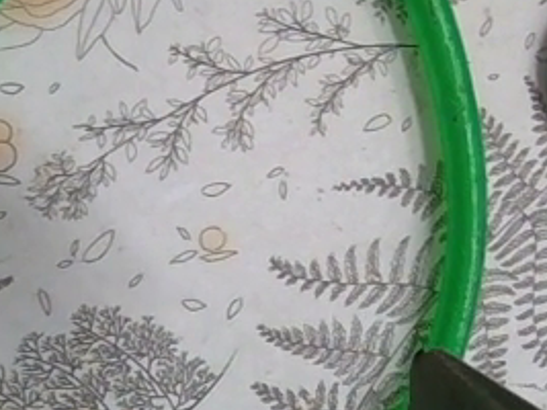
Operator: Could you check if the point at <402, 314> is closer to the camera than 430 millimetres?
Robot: yes
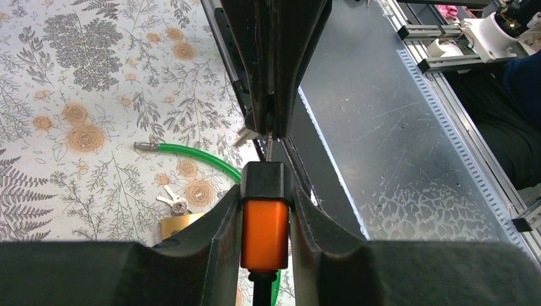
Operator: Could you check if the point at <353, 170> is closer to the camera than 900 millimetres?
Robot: yes
